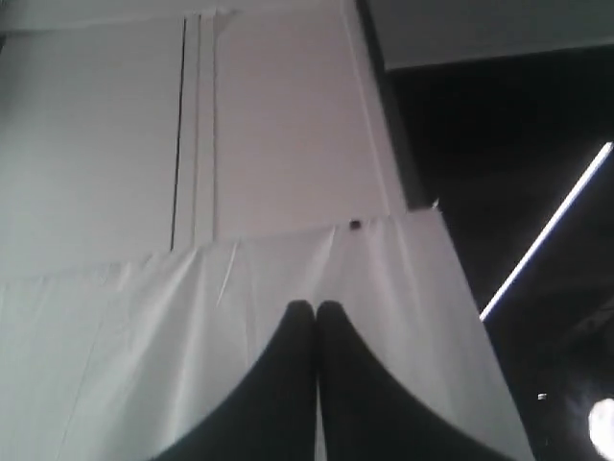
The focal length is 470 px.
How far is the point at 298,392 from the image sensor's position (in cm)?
8.2

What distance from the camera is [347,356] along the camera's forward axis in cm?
8.7

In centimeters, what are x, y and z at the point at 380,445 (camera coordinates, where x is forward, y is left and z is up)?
(6.0, -0.9, -3.0)

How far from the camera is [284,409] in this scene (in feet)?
0.23

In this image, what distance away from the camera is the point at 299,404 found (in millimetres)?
81

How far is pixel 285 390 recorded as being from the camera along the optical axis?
3.04 inches

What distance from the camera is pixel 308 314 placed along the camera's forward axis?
0.344 ft

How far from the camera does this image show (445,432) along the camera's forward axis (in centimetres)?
6.3

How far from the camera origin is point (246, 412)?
71mm

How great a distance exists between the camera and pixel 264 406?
72 mm
